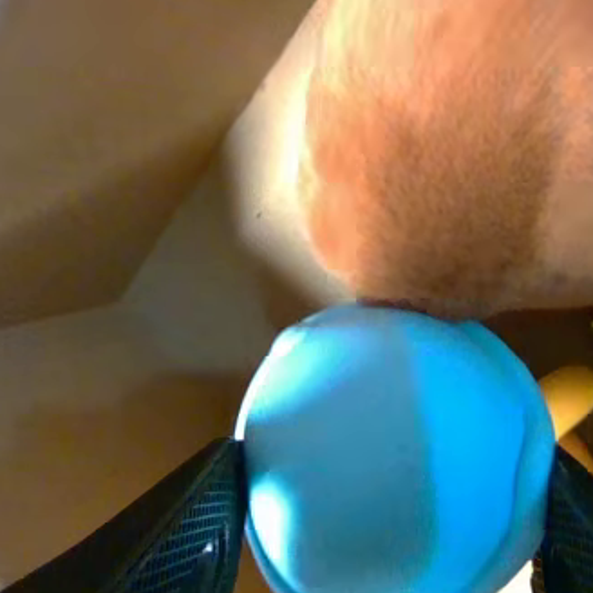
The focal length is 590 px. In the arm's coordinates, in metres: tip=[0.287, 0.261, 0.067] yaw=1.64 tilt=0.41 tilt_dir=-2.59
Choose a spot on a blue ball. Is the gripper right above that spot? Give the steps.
Blue ball: at (398, 452)
Going straight down, the gripper lands at: (378, 489)
Error right in the image ≈ 0.005 m
Error up in the image ≈ 0.009 m
Image right, in the arm's axes = (cos(yaw), sin(yaw)) = (cos(1.64), sin(1.64)) = (-0.069, 0.998)
Image up, in the arm's axes = (-sin(yaw), cos(yaw)) = (-0.998, -0.069)
Move = error right · image right + error up · image up = 0.005 · (-0.069, 0.998) + 0.009 · (-0.998, -0.069) = (-0.009, 0.004) m
New position = tip + move = (0.287, 0.261) + (-0.009, 0.004) = (0.278, 0.265) m
Length of the move = √((-0.009)² + 0.004²) = 0.010 m
Lined up (within 0.02 m)? 0.010 < 0.02, so yes
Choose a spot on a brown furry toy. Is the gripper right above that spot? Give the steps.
Brown furry toy: at (510, 132)
Going straight down, the gripper lands at: (378, 489)
Error right in the image ≈ 0.020 m
Error up in the image ≈ 0.056 m
Image right, in the arm's axes = (cos(yaw), sin(yaw)) = (cos(1.64), sin(1.64)) = (-0.069, 0.998)
Image up, in the arm's axes = (-sin(yaw), cos(yaw)) = (-0.998, -0.069)
Move = error right · image right + error up · image up = 0.020 · (-0.069, 0.998) + 0.056 · (-0.998, -0.069) = (-0.057, 0.016) m
New position = tip + move = (0.287, 0.261) + (-0.057, 0.016) = (0.230, 0.277) m
Length of the move = √((-0.057)² + 0.016²) = 0.059 m
Lined up (within 0.02 m)? 0.059 ≥ 0.02, so no
